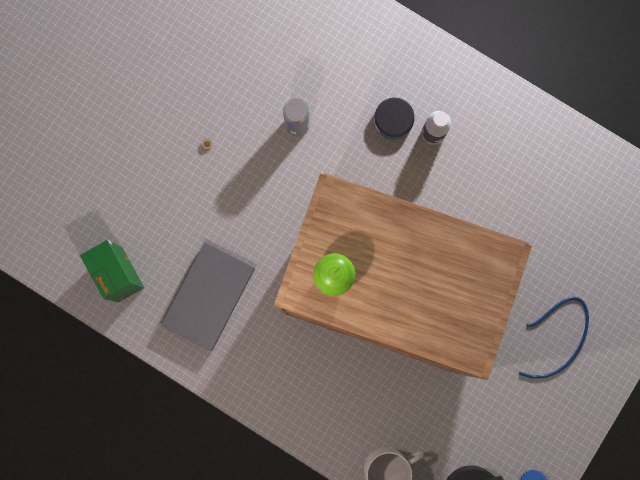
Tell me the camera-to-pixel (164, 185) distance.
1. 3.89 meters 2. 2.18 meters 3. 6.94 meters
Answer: 2
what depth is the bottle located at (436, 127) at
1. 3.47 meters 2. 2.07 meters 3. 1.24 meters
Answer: 2
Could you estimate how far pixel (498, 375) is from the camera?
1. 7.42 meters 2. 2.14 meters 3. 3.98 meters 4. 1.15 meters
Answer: 2
